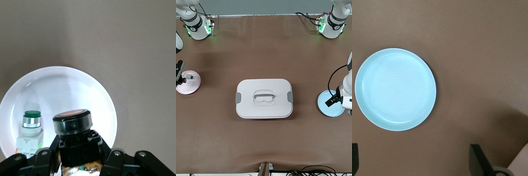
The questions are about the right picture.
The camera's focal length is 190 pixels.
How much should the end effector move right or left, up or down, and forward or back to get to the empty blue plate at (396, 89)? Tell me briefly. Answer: 5.8 cm to the left, 2.5 cm up and 27.2 cm forward.
